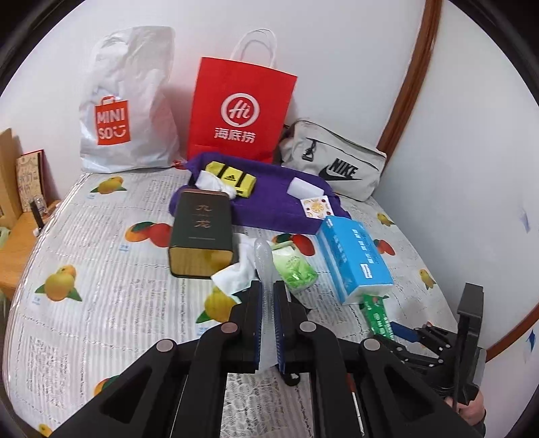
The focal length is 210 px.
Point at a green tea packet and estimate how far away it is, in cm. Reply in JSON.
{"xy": [298, 274], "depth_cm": 28.6}
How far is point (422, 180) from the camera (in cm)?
57.8
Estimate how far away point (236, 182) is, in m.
0.423
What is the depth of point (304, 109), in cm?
56.4
